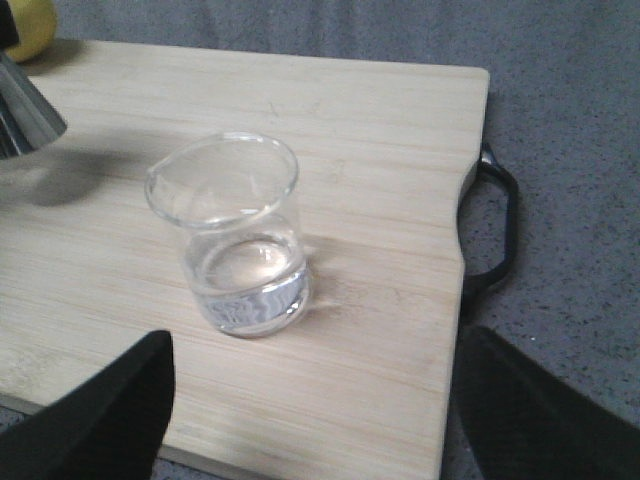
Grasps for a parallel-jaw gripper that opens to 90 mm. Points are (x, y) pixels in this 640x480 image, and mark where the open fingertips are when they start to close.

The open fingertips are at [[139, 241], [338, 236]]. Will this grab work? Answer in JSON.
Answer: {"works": true}

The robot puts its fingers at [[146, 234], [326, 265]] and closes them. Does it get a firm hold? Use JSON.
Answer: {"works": true}

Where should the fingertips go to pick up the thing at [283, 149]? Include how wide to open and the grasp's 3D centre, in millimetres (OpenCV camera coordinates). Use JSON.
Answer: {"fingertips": [[137, 265], [332, 214]], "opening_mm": 72, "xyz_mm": [-31, 3, 178]}

